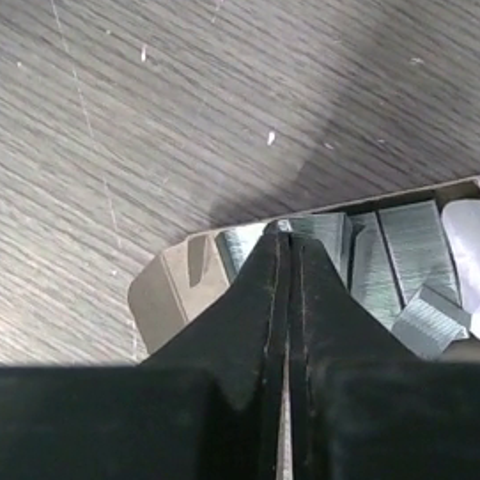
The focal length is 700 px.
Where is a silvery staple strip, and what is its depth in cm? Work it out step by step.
Position in the image: (429, 321)
Opposite edges: (407, 304), (451, 342)
Size in pixels = sqrt((451 - 407)**2 + (342 - 304)**2) = 58 px
True size ~ 1.3 cm
Depth = focal length * true size / size in pixels = 700 * 1.3 / 58 = 15.7 cm
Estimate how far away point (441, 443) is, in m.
0.03
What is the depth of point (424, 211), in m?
0.15
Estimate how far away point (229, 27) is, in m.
0.15
